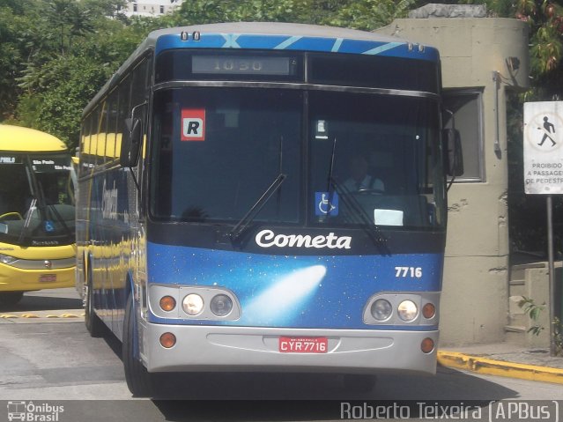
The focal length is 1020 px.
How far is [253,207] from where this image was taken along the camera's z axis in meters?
7.88

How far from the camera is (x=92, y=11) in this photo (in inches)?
1572

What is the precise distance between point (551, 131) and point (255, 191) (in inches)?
193

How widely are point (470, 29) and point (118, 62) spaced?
20.7m

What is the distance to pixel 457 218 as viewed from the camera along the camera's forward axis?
503 inches

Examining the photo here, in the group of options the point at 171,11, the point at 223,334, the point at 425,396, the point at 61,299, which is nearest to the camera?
the point at 223,334

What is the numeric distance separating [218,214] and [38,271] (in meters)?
9.99

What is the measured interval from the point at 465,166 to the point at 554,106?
174 centimetres

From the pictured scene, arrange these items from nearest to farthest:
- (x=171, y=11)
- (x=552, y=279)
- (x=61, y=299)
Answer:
1. (x=552, y=279)
2. (x=61, y=299)
3. (x=171, y=11)

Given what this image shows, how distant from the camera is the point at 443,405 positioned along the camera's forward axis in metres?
9.10

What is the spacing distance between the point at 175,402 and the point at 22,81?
2710 centimetres

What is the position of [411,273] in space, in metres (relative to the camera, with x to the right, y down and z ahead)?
(1.04, 0.50, 8.10)

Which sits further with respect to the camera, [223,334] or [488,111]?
[488,111]

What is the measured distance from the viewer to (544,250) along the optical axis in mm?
19873

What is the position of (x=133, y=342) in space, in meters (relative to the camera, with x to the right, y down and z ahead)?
(-1.28, 1.14, 8.84)

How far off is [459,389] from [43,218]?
9.75m

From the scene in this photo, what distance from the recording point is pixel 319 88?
319 inches

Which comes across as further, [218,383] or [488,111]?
[488,111]

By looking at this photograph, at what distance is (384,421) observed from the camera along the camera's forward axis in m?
8.35

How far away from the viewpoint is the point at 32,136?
1822 cm

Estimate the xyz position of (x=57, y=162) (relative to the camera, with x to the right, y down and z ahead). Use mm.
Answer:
(-4000, -866, 18205)

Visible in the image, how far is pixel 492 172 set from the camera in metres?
12.8

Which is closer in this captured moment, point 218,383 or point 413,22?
point 218,383
